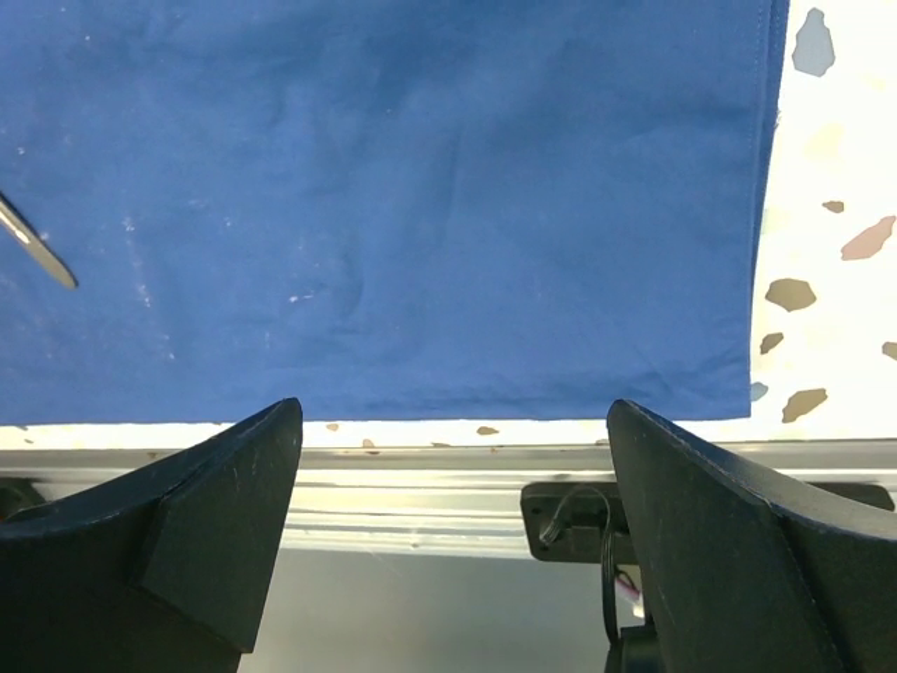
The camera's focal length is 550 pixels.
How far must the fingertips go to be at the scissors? 0.270 metres
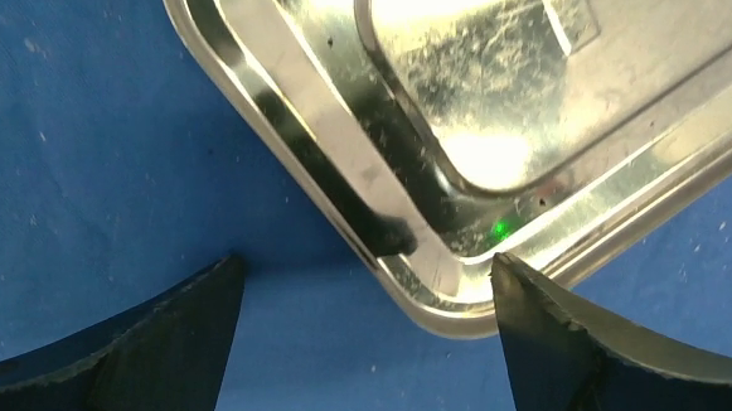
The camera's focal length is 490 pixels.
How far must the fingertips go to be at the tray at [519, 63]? 0.074 metres
